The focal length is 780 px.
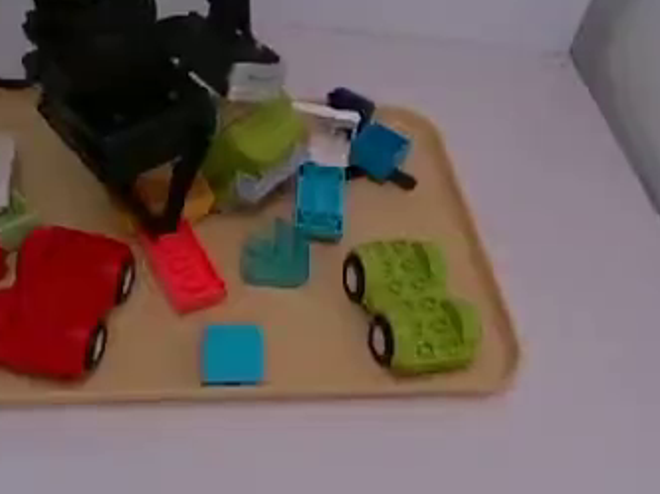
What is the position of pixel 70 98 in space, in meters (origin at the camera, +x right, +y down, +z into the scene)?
(-0.133, -0.076, 0.400)

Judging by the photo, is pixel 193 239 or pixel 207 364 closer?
pixel 207 364

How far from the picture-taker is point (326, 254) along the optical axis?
0.506 meters

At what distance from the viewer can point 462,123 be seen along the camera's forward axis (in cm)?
64.9

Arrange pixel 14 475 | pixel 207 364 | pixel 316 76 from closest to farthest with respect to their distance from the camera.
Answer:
pixel 14 475 → pixel 207 364 → pixel 316 76

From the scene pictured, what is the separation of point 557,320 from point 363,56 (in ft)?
1.009

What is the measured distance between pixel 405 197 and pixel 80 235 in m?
0.231

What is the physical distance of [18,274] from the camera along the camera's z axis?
419mm

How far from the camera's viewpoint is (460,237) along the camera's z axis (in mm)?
544

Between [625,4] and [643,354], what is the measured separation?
36.3cm

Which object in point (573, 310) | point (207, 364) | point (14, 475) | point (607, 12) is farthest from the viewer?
point (607, 12)

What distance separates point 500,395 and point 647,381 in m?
0.104

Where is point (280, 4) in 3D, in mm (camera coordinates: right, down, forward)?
(-44, -213, 697)

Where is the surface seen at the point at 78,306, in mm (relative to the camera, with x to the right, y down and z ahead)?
(-133, 32, 409)

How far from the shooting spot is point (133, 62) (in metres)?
0.396

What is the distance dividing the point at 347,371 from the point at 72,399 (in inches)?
5.97

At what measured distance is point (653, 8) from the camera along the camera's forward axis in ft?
2.220

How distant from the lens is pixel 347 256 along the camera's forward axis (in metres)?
0.483

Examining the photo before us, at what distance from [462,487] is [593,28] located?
52.2 cm

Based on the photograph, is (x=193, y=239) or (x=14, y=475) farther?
(x=193, y=239)

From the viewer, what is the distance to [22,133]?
0.533 m

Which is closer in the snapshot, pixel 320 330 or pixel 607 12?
pixel 320 330

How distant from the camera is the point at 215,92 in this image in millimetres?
461
